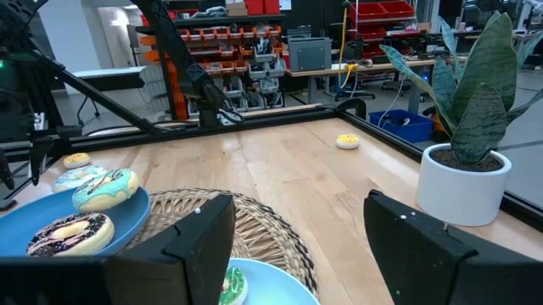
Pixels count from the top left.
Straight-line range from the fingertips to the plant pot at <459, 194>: 12 inches.
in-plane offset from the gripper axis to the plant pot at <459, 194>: Right by 8 inches / down by 4 inches.
